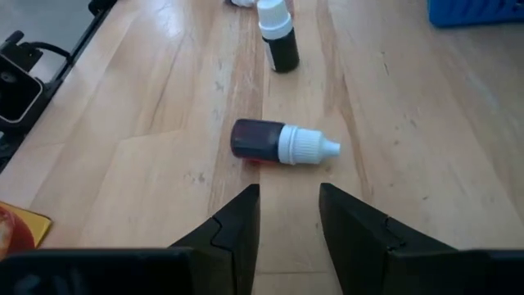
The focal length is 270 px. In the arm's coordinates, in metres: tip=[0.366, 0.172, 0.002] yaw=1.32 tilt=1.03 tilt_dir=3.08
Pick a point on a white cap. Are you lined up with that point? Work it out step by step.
White cap: pixel (304, 147)
Going straight down, the gripper lands at: (292, 202)
Error right in the image: about 0.010 m
Error up in the image: about 0.018 m
Image right, in the arm's axes = (cos(yaw), sin(yaw)) = (cos(1.32), sin(1.32)) = (0.248, 0.969)
Image up, in the arm's axes = (-sin(yaw), cos(yaw)) = (-0.969, 0.248)
Move = error right * image right + error up * image up = 0.010 * (0.248, 0.969) + 0.018 * (-0.969, 0.248) = (-0.015, 0.014) m
Target = tip + move = (0.366, 0.172) + (-0.015, 0.014) = (0.351, 0.186) m
Length of the move = sqrt((-0.015)^2 + 0.014^2) = 0.021 m
Lined up (within 0.02 m)? 0.021 >= 0.02, so no
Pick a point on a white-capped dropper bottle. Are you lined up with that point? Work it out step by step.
White-capped dropper bottle: pixel (266, 142)
Going straight down, the gripper lands at: (292, 202)
Error right in the image: about -0.007 m
Error up in the image: about 0.024 m
Image right, in the arm's axes = (cos(yaw), sin(yaw)) = (cos(1.32), sin(1.32)) = (0.248, 0.969)
Image up, in the arm's axes = (-sin(yaw), cos(yaw)) = (-0.969, 0.248)
Move = error right * image right + error up * image up = -0.007 * (0.248, 0.969) + 0.024 * (-0.969, 0.248) = (-0.025, -0.001) m
Target = tip + move = (0.366, 0.172) + (-0.025, -0.001) = (0.341, 0.171) m
Length of the move = sqrt((-0.025)^2 + (-0.001)^2) = 0.025 m
Lined up (within 0.02 m)? 0.025 >= 0.02, so no
